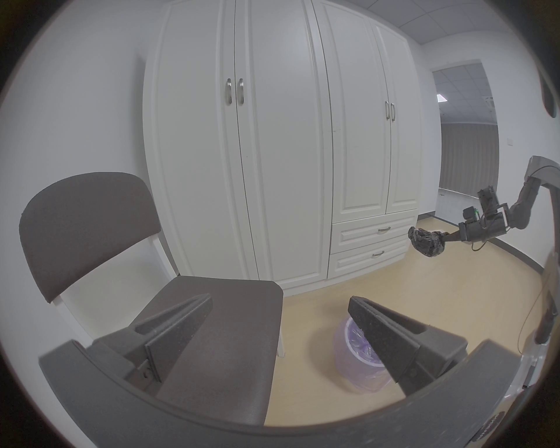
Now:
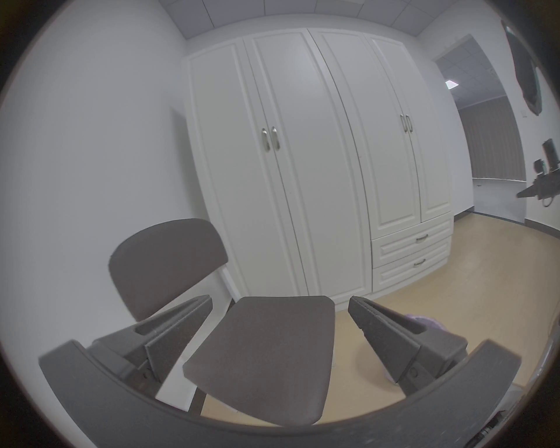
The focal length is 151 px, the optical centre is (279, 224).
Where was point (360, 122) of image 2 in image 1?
[342, 96]
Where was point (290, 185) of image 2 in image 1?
[249, 147]
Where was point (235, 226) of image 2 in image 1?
[178, 190]
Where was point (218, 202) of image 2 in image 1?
[161, 159]
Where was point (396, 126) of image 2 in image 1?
[379, 110]
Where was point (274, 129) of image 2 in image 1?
[241, 82]
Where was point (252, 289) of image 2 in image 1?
[195, 266]
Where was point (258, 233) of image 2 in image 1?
[204, 201]
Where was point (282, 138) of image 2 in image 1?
[248, 93]
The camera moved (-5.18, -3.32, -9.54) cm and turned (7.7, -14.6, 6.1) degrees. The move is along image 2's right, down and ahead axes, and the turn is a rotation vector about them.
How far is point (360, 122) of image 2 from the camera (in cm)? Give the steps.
In image 1: (342, 96)
Lens distortion: too large to triangulate
Estimated depth: about 62.2 cm
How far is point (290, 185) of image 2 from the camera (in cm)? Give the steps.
In image 1: (249, 147)
Lens distortion: too large to triangulate
Estimated depth: about 69.0 cm
